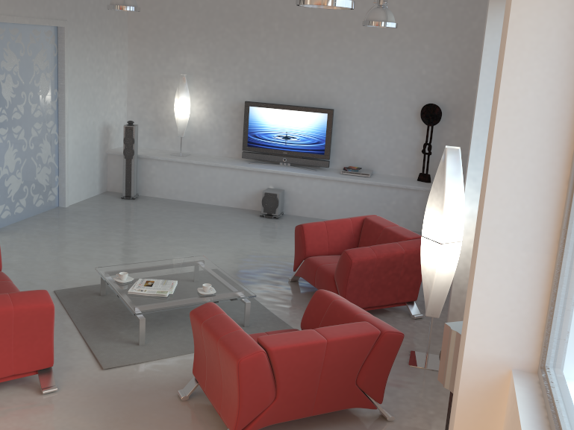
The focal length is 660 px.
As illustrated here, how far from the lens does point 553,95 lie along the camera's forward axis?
249 cm

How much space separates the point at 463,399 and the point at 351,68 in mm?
7399

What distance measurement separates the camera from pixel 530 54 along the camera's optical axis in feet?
8.13

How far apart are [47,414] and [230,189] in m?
5.84

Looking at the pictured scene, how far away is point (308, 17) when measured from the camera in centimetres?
963

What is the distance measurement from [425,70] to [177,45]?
3.83 metres

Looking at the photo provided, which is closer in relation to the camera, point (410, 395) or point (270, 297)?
point (410, 395)

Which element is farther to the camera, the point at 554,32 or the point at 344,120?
the point at 344,120

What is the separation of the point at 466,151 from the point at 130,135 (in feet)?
16.1

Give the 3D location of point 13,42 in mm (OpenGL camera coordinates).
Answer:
(-3287, 2076, -7935)

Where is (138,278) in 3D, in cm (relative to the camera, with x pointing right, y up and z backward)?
(-134, -57, -604)

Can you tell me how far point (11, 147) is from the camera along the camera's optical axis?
8.17 m

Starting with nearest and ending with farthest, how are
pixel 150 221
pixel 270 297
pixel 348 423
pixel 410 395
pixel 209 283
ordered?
pixel 348 423 → pixel 410 395 → pixel 209 283 → pixel 270 297 → pixel 150 221

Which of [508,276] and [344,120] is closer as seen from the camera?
[508,276]

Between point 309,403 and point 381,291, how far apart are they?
2.16 metres

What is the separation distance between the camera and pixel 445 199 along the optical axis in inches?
196

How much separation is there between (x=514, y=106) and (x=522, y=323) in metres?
0.89

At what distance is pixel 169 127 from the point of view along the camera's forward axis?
10.6m

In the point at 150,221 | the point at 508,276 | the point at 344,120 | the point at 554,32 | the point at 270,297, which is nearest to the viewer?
the point at 554,32

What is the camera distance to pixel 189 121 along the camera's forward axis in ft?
34.4

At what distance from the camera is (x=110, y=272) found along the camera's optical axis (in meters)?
6.14

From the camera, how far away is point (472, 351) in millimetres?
2805

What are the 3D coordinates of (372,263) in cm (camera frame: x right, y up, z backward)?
(77, -44, -598)
